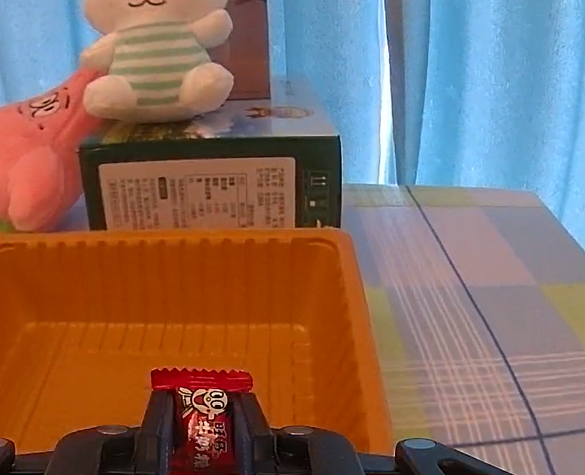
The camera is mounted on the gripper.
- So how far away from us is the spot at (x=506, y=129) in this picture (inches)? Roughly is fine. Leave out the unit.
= 27
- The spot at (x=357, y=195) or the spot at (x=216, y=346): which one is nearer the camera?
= spot at (x=216, y=346)
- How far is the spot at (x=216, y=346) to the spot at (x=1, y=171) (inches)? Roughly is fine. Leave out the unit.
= 11
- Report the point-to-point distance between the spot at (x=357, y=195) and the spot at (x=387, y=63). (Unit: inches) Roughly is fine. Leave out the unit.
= 6
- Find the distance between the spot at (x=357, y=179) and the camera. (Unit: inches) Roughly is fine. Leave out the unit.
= 27
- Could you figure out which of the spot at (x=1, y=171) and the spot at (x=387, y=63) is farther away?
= spot at (x=387, y=63)
